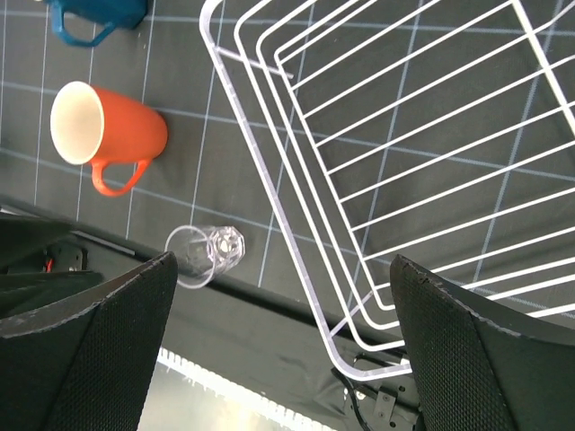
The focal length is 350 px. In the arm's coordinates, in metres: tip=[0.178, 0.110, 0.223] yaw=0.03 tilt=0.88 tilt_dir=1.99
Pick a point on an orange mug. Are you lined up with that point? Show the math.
Orange mug: at (104, 138)
Where the gripper would land if lowered vertically: (377, 218)
Gap right in the image: about -0.250 m
Gap up in the image: about 0.077 m
Image right, in the arm's axes = (cos(yaw), sin(yaw)) = (cos(0.03), sin(0.03)) = (1.000, 0.030)
Image up, in the arm's axes = (-sin(yaw), cos(yaw)) = (-0.030, 1.000)
Move = gap right * image right + gap up * image up = -0.250 * (1.000, 0.030) + 0.077 * (-0.030, 1.000) = (-0.252, 0.070) m
Target = tip + move = (0.178, 0.110) + (-0.252, 0.070) = (-0.074, 0.180) m
Distance to move = sqrt((-0.252)^2 + 0.070^2) = 0.262 m
Lined up (within 0.02 m)? 0.262 >= 0.02, so no
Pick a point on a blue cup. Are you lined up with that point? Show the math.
Blue cup: at (112, 13)
Where the gripper would land if lowered vertically: (377, 218)
Gap right in the image: about -0.295 m
Gap up in the image: about 0.228 m
Image right, in the arm's axes = (cos(yaw), sin(yaw)) = (cos(0.03), sin(0.03)) = (1.000, 0.030)
Image up, in the arm's axes = (-sin(yaw), cos(yaw)) = (-0.030, 1.000)
Move = gap right * image right + gap up * image up = -0.295 * (1.000, 0.030) + 0.228 * (-0.030, 1.000) = (-0.302, 0.219) m
Target = tip + move = (0.178, 0.110) + (-0.302, 0.219) = (-0.124, 0.329) m
Distance to move = sqrt((-0.302)^2 + 0.219^2) = 0.373 m
Lined up (within 0.02 m)? 0.373 >= 0.02, so no
